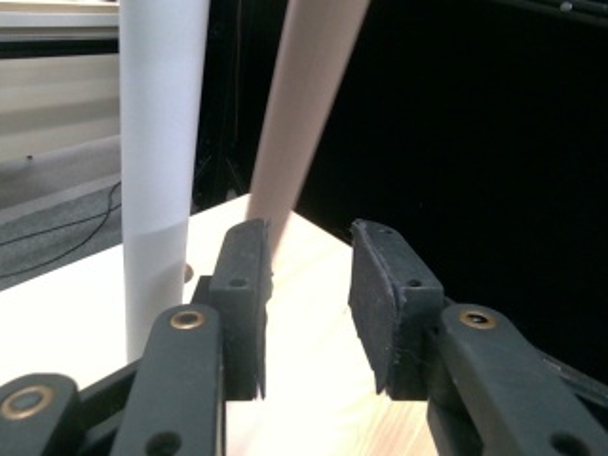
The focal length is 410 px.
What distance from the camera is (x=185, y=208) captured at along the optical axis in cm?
11.6

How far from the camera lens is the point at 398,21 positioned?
3.670 ft

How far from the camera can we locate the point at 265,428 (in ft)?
1.239

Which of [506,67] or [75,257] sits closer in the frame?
[506,67]

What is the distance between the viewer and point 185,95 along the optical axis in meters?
0.096

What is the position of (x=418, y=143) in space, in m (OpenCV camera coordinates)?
(0.327, -0.243, 1.216)

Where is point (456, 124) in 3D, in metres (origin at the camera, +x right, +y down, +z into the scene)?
(0.407, -0.278, 1.140)

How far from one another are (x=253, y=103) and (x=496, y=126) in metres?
0.768

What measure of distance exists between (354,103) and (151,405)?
51.16 inches

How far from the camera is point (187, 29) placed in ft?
0.288

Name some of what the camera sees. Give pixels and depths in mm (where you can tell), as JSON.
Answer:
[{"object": "pole", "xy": [160, 143], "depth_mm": 99}, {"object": "handle", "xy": [304, 105]}]

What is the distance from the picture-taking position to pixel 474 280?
4.224 ft

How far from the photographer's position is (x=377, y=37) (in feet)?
3.814

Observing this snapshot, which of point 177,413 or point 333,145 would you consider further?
point 333,145

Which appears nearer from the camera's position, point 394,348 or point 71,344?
point 394,348

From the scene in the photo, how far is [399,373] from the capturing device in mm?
84

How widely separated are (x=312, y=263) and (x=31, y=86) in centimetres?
120.9

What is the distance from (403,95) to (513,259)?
55.1 cm
